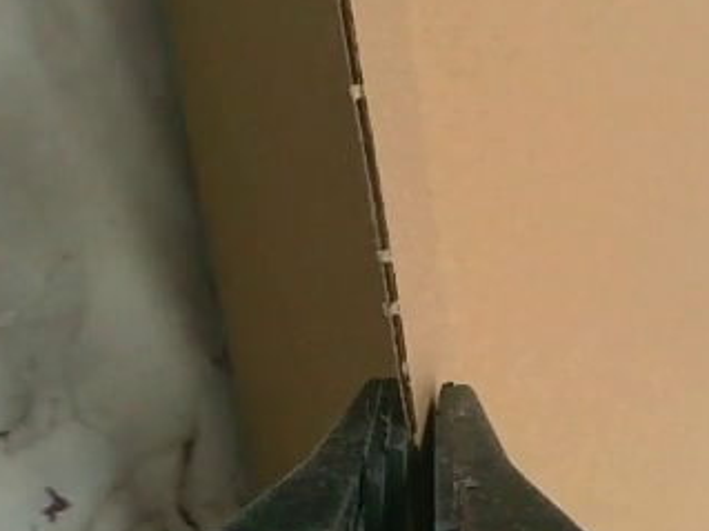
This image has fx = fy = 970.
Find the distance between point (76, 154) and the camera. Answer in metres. 0.197 metres
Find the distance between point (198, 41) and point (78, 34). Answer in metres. 0.028 metres
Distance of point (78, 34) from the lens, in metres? 0.197 metres
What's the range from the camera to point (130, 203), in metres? 0.206 metres
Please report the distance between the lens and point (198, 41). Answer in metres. 0.186 metres
